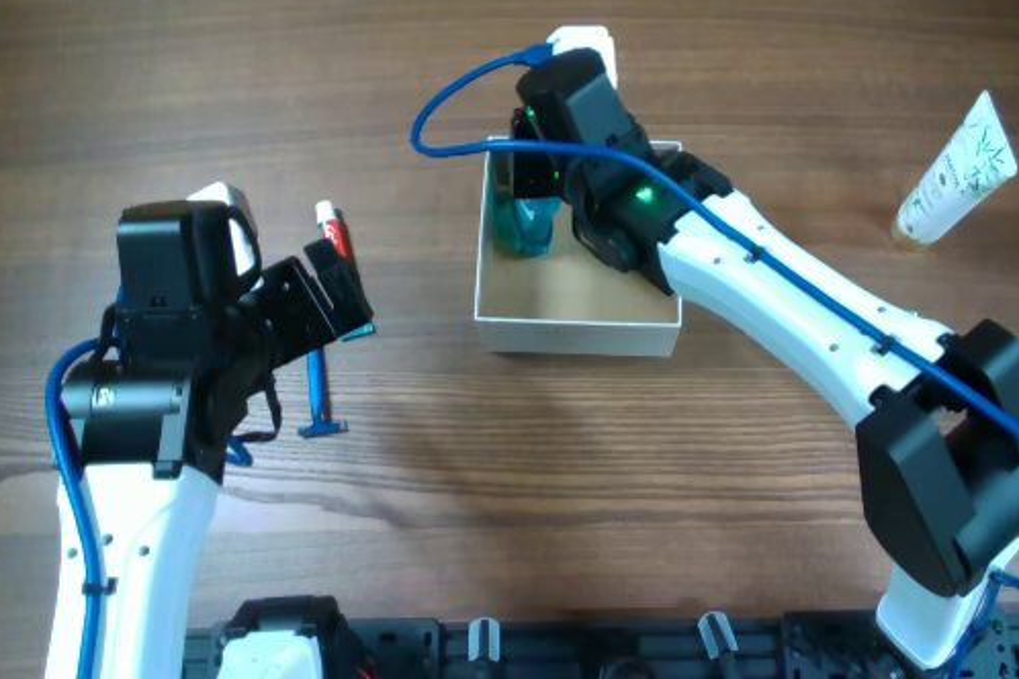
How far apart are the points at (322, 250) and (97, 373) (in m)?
0.204
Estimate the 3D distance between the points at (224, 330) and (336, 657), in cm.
28.3
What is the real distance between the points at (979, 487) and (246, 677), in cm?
47.1
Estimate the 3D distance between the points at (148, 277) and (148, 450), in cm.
10.4
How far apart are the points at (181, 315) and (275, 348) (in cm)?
10.2
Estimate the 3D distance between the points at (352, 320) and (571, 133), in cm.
20.3
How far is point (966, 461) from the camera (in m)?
0.485
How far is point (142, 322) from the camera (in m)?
0.514
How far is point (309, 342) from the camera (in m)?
0.644
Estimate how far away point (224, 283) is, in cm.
54.3
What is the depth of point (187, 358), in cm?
48.4
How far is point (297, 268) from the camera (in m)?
0.632
